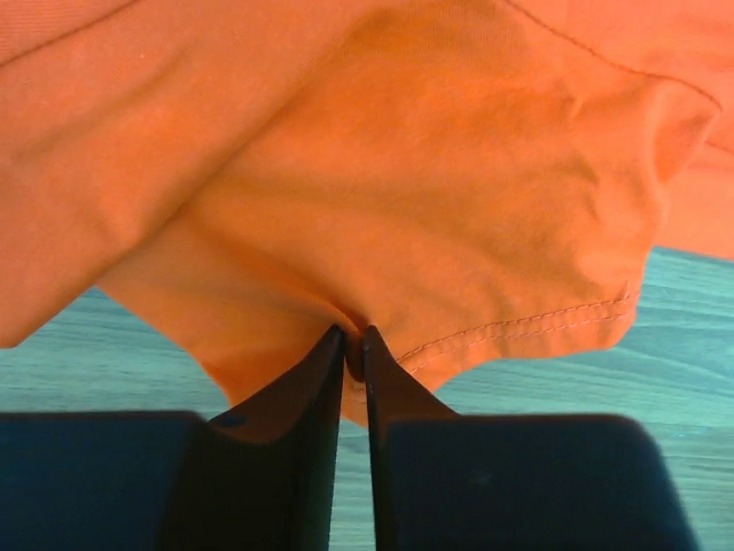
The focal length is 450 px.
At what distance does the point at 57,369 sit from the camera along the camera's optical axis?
0.474ft

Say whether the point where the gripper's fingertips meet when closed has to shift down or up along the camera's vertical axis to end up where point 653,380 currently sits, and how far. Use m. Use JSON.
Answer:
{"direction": "down", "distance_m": 0.027}

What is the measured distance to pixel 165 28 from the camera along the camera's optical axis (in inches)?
3.73

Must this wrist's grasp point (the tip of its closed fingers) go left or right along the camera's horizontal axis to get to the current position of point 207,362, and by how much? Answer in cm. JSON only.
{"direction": "left", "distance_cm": 4.8}

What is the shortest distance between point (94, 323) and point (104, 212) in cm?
4.7

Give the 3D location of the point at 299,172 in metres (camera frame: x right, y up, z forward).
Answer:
(-0.018, 0.028, 0.116)

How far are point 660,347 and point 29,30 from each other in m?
0.23

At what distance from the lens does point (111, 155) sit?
0.340 feet

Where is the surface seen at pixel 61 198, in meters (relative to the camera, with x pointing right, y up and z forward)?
(-0.074, 0.020, 0.106)

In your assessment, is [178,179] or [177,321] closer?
[178,179]

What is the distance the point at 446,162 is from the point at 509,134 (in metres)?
0.02

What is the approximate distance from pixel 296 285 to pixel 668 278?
136 mm

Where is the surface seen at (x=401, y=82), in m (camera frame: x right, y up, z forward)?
(0.008, 0.050, 0.111)

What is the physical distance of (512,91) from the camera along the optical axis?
116mm

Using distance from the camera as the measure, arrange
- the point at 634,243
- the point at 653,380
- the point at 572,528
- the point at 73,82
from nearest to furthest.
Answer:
1. the point at 572,528
2. the point at 73,82
3. the point at 634,243
4. the point at 653,380

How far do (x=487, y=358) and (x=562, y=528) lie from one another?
0.14 metres

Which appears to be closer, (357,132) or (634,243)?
(357,132)

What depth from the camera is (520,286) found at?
148mm

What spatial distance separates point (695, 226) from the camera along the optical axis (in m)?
0.15

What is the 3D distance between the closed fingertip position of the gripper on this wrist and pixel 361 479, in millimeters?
88

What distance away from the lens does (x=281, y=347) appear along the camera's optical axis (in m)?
0.15

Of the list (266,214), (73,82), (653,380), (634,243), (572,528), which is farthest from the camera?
(653,380)

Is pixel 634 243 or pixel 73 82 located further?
pixel 634 243

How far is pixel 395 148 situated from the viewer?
0.12 meters

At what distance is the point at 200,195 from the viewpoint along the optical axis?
0.385 ft

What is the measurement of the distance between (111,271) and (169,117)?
0.05 meters

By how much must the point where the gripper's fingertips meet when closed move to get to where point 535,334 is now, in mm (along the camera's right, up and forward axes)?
(64, -2, 9)
